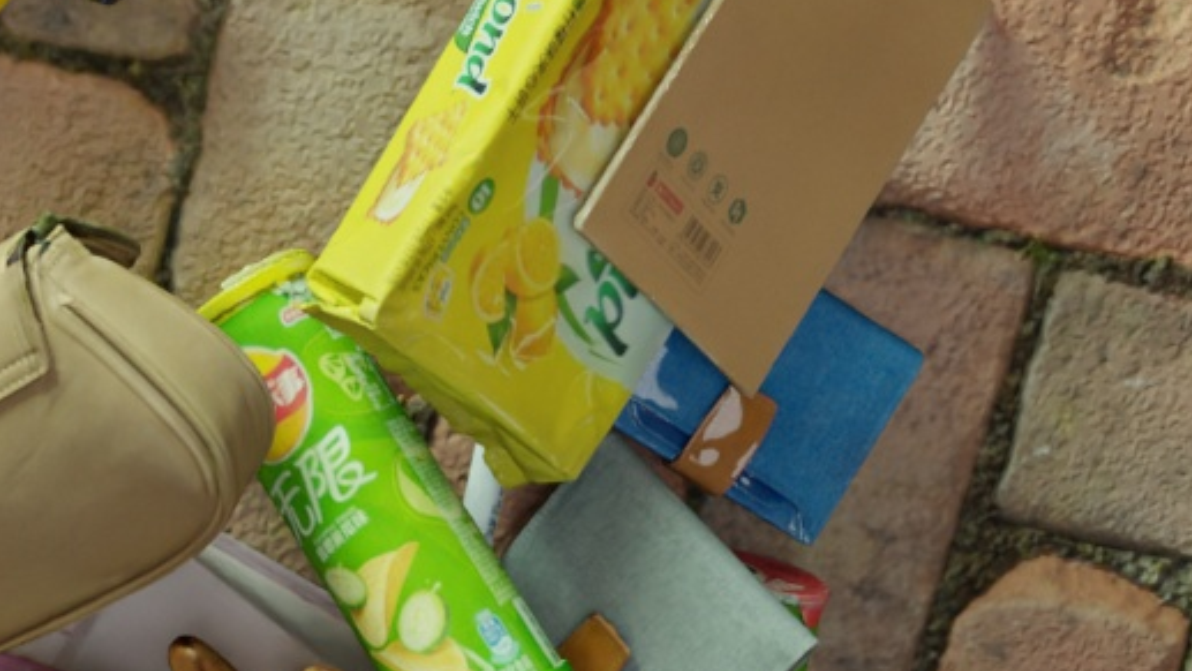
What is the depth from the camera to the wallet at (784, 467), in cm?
94.4
